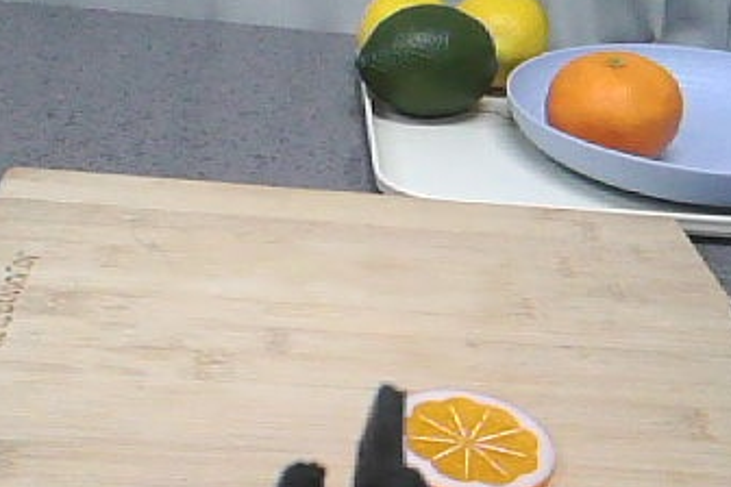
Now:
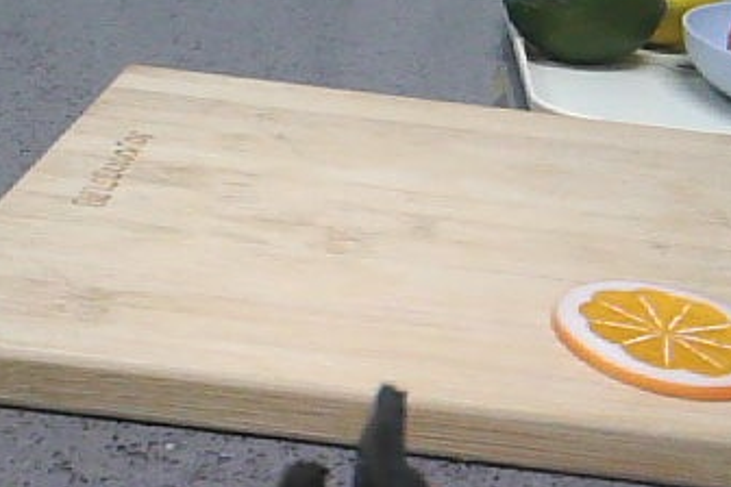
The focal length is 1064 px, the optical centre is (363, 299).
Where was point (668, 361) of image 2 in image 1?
[467, 473]
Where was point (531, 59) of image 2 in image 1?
[381, 118]
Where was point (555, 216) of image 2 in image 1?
[389, 318]
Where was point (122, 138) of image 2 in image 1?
[11, 261]
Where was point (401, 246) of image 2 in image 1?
[258, 366]
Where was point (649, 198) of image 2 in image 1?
[468, 290]
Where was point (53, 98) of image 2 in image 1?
out of view
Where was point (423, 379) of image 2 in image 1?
out of view
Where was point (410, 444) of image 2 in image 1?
out of view
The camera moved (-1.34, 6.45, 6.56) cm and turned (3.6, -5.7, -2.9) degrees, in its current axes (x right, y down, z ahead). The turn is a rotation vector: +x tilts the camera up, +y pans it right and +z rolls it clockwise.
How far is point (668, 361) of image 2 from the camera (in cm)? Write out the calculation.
In image 1: (467, 473)
Lens distortion: small
Without the rotation = (467, 473) rotated by (-3.6, 5.7, 2.9) degrees = (566, 553)
Parallax in y = 553 - 361 = 192 px
Pixels from centre = 553 - 299 = 254 px
Depth = (focal length · move down - pixels from centre · move ahead) / parallax = (1064 · 6.45 - 254 · 6.56) / 192 = (6862.8 - 1666.24) / 192 = 5196.56 / 192 = 27.1 cm
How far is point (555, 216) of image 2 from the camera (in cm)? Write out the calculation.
In image 1: (389, 318)
Lens distortion: small
Without the rotation = (389, 318) rotated by (-3.6, 5.7, 2.9) degrees = (493, 389)
Parallax in y = 389 - 216 = 173 px
Pixels from centre = 389 - 299 = 90 px
Depth = (focal length · move down - pixels from centre · move ahead) / parallax = (1064 · 6.45 - 90 · 6.56) / 173 = (6862.8 - 590.4) / 173 = 6272.4 / 173 = 36.3 cm
